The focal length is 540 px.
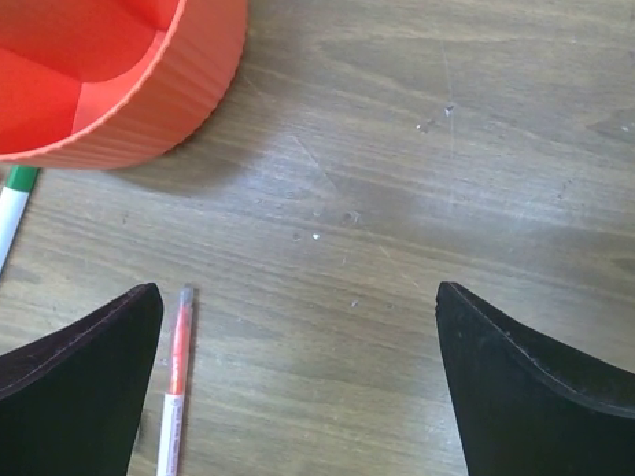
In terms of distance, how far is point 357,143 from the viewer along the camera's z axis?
26.3cm

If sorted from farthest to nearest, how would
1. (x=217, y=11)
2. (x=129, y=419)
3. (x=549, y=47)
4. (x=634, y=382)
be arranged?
(x=549, y=47), (x=217, y=11), (x=129, y=419), (x=634, y=382)

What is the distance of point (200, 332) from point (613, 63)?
9.38 inches

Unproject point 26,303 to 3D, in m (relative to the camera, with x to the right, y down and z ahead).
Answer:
(-0.158, 0.036, 0.292)

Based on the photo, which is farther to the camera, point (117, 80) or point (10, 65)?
point (117, 80)

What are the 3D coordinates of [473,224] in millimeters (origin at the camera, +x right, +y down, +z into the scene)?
(75, -7, 257)

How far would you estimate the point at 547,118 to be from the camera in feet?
0.820

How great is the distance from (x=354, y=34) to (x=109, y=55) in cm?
11.4

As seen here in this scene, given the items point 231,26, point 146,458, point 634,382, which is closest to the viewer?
point 634,382

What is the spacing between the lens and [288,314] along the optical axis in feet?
0.893

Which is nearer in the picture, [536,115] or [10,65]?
[10,65]

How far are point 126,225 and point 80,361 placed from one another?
0.634 feet

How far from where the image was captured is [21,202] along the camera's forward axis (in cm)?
28.5

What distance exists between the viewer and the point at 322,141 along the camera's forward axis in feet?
0.871

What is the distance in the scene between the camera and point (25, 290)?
29.2cm

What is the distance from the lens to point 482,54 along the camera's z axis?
0.829ft

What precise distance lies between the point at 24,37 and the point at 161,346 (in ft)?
0.526

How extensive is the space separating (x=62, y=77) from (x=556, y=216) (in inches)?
9.28

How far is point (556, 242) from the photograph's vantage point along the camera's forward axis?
0.252m

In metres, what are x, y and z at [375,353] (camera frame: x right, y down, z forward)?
(0.028, 0.057, 0.267)

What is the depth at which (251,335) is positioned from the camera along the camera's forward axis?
27.5 cm

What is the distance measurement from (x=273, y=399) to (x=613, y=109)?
0.215m

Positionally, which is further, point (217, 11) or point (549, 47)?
point (549, 47)
